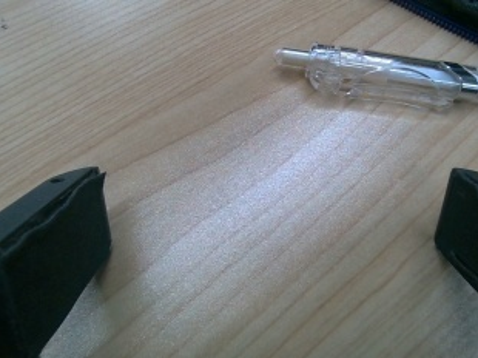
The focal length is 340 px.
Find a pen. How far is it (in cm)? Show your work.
Pixel: (367, 74)
Opposite edges: (423, 105), (429, 61)
Size in the image = sqrt((429 - 423)^2 + (105 - 61)^2) = 44 px
True size: about 1.4 cm
Depth = focal length * true size / size in the image = 340 * 1.4 / 44 = 10.8 cm
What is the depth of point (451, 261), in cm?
9.1
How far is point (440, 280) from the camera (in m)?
0.094
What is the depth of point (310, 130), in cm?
11.2
